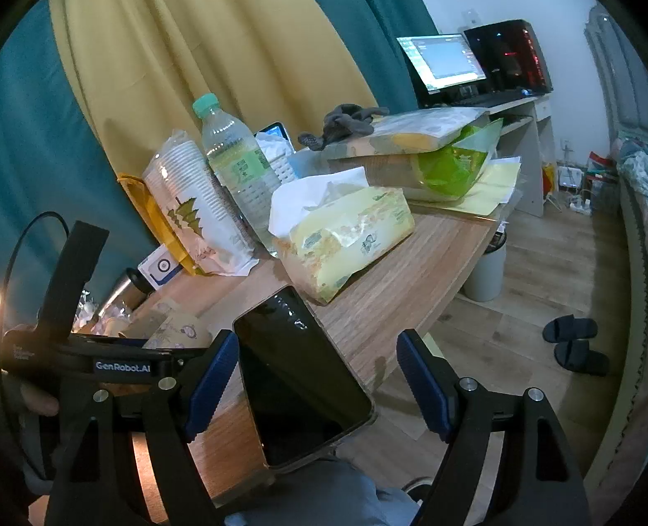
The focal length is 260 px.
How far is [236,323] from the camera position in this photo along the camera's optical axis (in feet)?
0.795

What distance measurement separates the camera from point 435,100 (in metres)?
0.906

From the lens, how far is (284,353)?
0.182 metres

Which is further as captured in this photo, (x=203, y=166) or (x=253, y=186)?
(x=203, y=166)

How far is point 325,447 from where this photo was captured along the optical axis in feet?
0.375

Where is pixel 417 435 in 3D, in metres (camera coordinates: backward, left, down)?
(-0.630, -0.297, 0.541)

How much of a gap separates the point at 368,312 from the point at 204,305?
0.255 m

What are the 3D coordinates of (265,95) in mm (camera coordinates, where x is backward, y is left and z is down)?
(-567, 155, -451)

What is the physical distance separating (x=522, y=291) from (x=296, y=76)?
3.750 ft

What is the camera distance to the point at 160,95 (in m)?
0.425

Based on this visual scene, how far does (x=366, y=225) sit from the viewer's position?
216mm

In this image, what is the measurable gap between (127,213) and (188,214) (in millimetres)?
330

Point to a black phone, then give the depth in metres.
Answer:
[296, 377], 0.160 metres

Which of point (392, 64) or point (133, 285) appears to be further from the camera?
point (392, 64)

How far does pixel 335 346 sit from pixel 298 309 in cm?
6.0

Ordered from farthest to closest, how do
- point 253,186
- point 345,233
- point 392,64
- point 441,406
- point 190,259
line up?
point 392,64, point 190,259, point 253,186, point 345,233, point 441,406

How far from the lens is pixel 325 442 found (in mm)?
116

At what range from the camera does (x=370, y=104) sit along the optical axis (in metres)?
0.676
